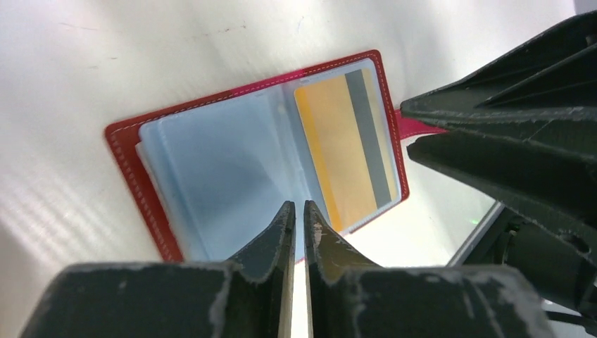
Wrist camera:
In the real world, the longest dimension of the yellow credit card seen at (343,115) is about 8.5 cm.
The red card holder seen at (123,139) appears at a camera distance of 12.7 cm.
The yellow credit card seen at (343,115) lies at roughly 17.2 cm from the camera.
